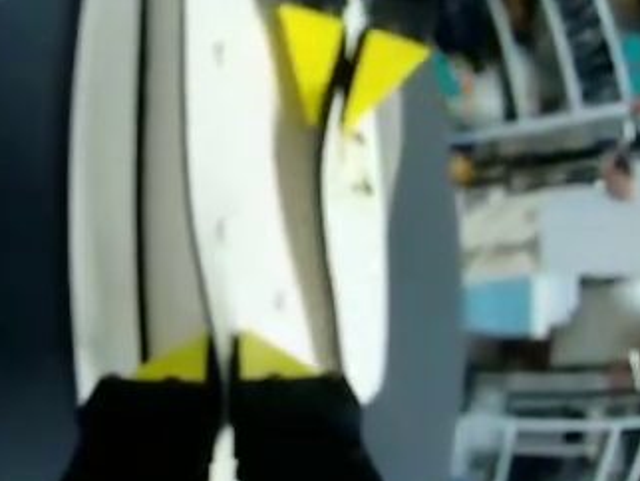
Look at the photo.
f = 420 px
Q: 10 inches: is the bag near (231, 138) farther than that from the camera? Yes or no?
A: No.
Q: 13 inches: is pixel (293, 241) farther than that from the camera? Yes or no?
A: No.
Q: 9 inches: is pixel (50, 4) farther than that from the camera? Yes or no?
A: No.
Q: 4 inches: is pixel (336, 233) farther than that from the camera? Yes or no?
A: Yes.
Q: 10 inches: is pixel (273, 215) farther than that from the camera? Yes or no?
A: No.
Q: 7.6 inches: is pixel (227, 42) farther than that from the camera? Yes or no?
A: No.
